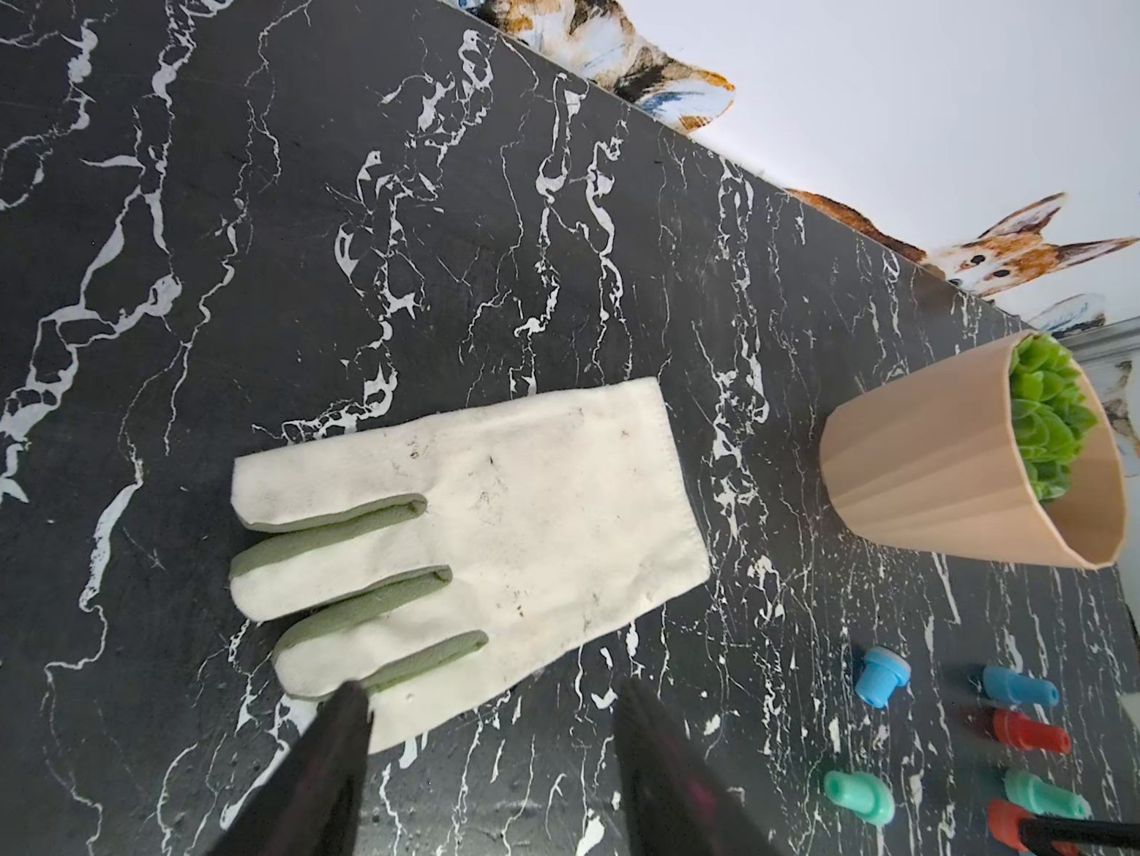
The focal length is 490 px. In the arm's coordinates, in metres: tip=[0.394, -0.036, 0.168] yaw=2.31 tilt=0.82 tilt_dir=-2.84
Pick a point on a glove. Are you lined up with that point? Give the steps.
Glove: at (481, 535)
Spot straight below the gripper: (366, 628)
Error right in the picture ≈ 0.055 m
Error up in the picture ≈ 0.040 m
Picture right, in the arm's axes = (cos(yaw), sin(yaw)) = (cos(2.31), sin(2.31)) = (-0.674, 0.739)
Picture up, in the arm's axes = (-sin(yaw), cos(yaw)) = (-0.739, -0.674)
Move = error right × picture right + error up × picture up = 0.055 × (-0.674, 0.739) + 0.040 × (-0.739, -0.674) = (-0.067, 0.014) m
New position = tip + move = (0.394, -0.036) + (-0.067, 0.014) = (0.327, -0.022) m
Length of the move = √((-0.067)² + 0.014²) = 0.068 m
Lined up (within 0.02 m)? 0.068 ≥ 0.02, so no
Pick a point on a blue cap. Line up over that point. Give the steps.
Blue cap: at (886, 675)
Spot straight below the gripper: (366, 628)
Error right in the picture ≈ 0.360 m
Error up in the picture ≈ -0.046 m
Picture right, in the arm's axes = (cos(yaw), sin(yaw)) = (cos(2.31), sin(2.31)) = (-0.674, 0.739)
Picture up, in the arm's axes = (-sin(yaw), cos(yaw)) = (-0.739, -0.674)
Move = error right × picture right + error up × picture up = 0.360 × (-0.674, 0.739) + (-0.046) × (-0.739, -0.674) = (-0.209, 0.297) m
New position = tip + move = (0.394, -0.036) + (-0.209, 0.297) = (0.185, 0.261) m
Length of the move = √((-0.209)² + 0.297²) = 0.363 m
Lined up already (within 0.02 m)? 0.363 ≥ 0.02, so no
